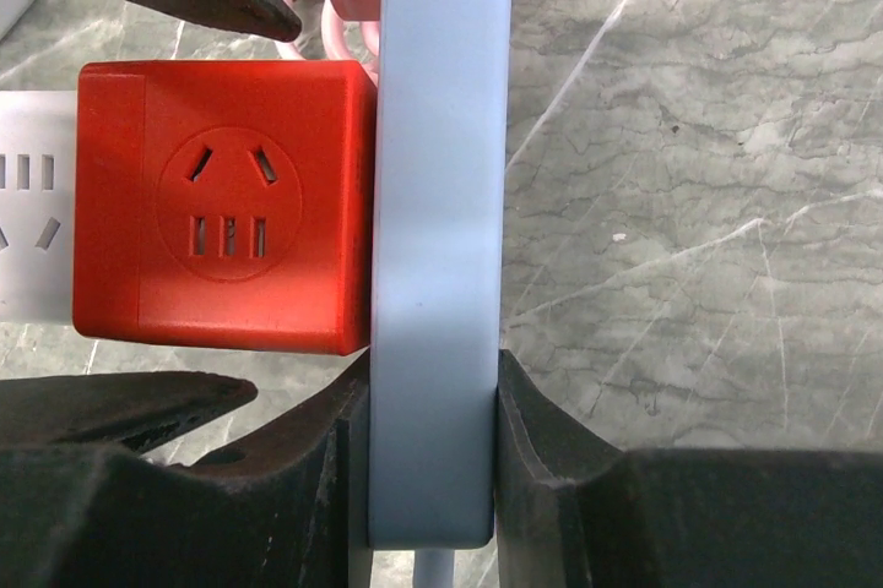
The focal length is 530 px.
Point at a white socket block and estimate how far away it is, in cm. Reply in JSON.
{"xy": [3, 131], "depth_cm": 11.3}
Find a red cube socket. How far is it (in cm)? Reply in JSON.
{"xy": [226, 143], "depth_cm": 10.3}
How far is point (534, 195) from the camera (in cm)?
19.8
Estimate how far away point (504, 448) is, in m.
0.097
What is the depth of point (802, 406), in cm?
17.0
